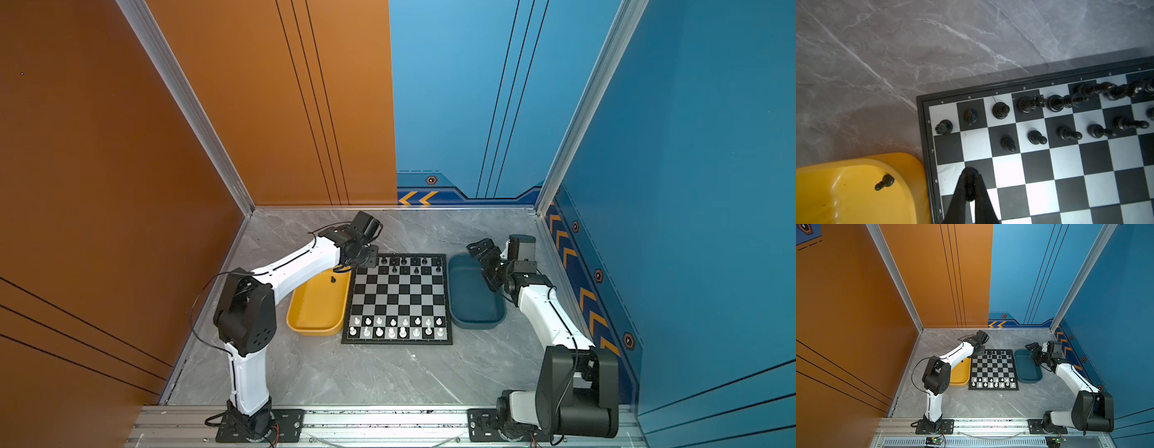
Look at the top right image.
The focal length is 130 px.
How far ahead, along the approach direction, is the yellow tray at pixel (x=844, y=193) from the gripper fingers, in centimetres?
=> 5.2
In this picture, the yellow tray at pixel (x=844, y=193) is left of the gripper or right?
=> left
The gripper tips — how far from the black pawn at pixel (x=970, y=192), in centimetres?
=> 1.3
